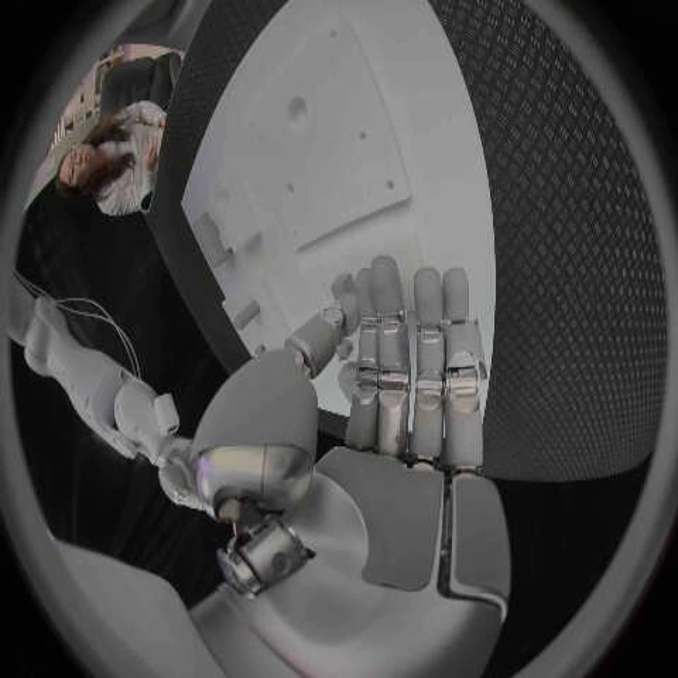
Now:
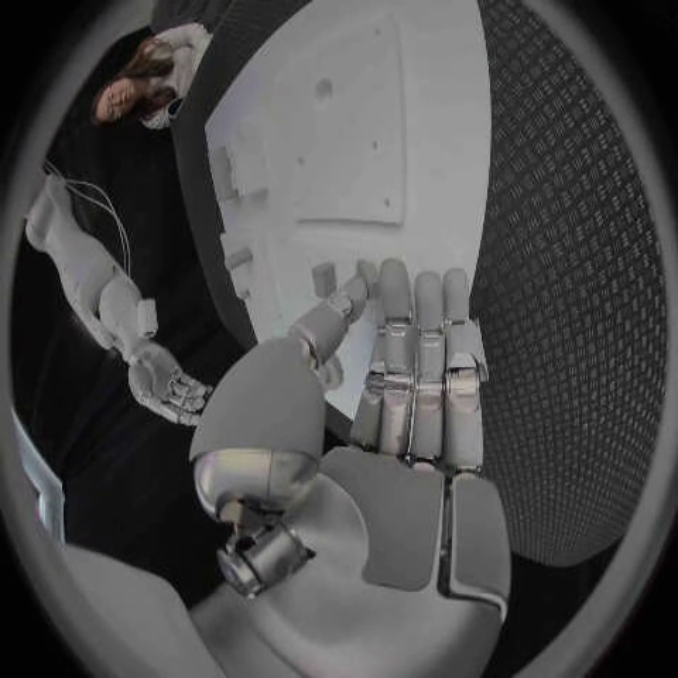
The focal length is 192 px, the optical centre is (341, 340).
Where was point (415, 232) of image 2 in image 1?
[425, 203]
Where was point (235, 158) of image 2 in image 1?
[219, 217]
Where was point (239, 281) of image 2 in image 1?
[251, 340]
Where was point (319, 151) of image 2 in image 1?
[306, 168]
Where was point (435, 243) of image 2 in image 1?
[447, 204]
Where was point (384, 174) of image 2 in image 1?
[379, 159]
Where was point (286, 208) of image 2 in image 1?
[283, 243]
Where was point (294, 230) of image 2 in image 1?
[298, 261]
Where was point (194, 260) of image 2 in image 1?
[200, 343]
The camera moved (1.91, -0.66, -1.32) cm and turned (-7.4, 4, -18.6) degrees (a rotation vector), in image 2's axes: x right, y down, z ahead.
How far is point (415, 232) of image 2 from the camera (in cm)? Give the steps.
Same point in image 1: (425, 203)
Lens distortion: too large to triangulate
Depth by eye ≈ 11.1 cm
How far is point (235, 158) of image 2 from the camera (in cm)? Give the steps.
Same point in image 1: (219, 217)
Lens distortion: too large to triangulate
Depth by eye ≈ 16.7 cm
